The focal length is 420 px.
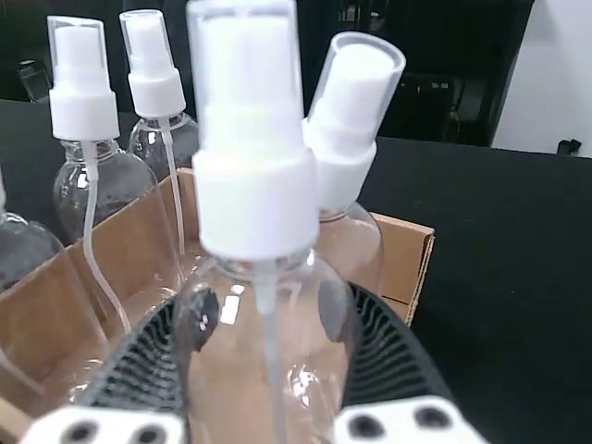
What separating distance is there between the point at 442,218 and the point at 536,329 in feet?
0.288

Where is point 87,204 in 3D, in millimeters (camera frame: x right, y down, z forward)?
(-80, -5, 167)

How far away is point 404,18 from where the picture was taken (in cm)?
143.7

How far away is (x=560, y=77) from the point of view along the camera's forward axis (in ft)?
4.928

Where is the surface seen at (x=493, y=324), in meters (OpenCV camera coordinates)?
(0.100, 0.052, 0.207)

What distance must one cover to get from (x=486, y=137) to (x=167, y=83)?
174.1 cm

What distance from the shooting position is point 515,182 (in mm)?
297

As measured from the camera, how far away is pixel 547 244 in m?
0.248

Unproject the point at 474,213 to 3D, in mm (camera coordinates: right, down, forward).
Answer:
(120, -3, 273)

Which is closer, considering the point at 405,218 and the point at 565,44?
the point at 405,218

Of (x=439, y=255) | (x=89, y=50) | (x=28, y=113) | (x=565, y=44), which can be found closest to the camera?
(x=89, y=50)

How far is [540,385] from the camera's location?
0.181 meters

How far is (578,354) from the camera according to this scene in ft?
0.629

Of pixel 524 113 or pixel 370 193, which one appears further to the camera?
pixel 524 113

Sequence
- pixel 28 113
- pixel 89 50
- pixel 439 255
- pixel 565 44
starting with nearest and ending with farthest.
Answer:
1. pixel 89 50
2. pixel 439 255
3. pixel 28 113
4. pixel 565 44

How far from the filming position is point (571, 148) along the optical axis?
1.572m

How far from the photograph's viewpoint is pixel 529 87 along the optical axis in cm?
159.4

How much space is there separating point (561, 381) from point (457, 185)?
0.488 ft

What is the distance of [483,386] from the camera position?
7.17 inches

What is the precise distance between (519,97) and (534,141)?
0.612 feet

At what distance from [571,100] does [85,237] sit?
69.74 inches
